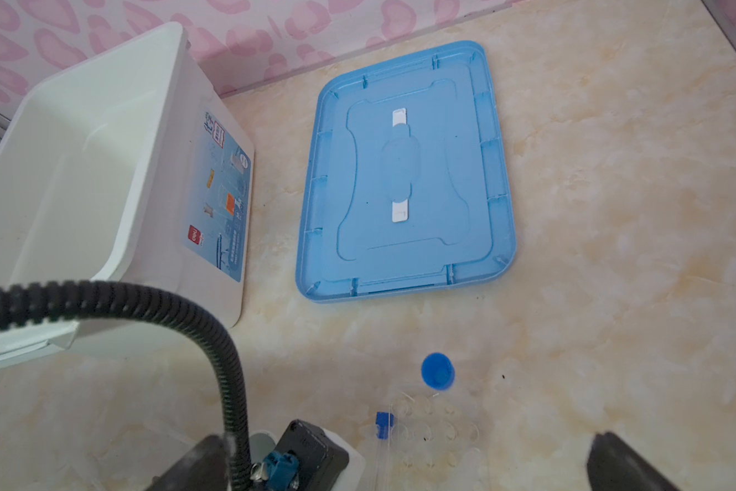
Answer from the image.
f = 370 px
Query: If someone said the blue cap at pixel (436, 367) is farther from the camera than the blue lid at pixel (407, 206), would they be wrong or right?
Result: wrong
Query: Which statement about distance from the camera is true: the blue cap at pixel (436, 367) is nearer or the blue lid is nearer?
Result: the blue cap is nearer
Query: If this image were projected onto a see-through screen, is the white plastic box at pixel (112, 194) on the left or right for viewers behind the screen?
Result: right
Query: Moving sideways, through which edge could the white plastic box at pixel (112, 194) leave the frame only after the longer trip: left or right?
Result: right
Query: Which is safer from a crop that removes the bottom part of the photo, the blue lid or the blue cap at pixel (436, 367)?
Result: the blue lid
